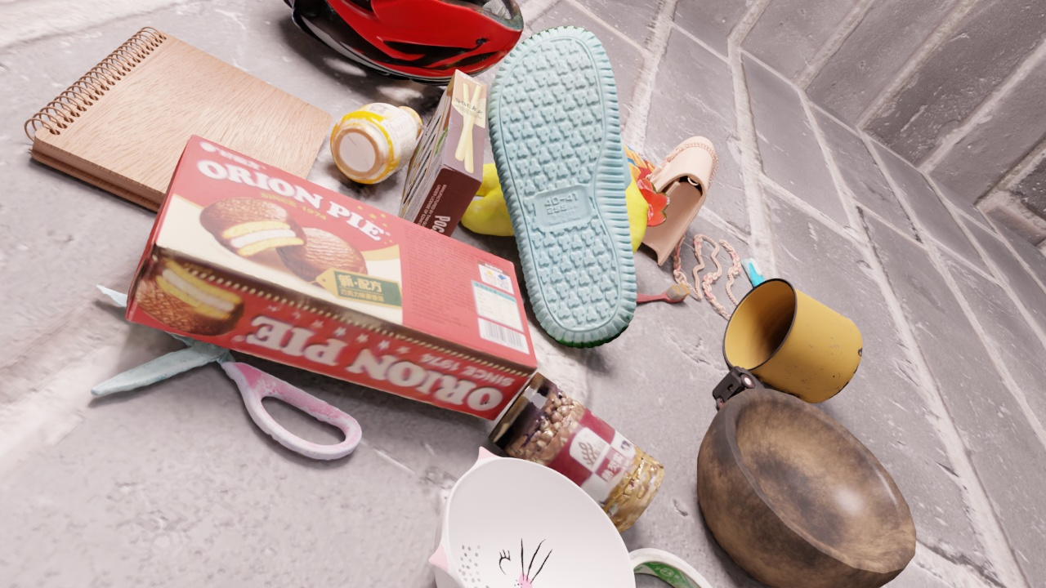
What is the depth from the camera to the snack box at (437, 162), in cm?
63.9
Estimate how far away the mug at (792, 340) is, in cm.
74.9
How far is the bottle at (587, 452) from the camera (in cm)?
49.4
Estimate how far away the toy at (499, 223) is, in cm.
72.8
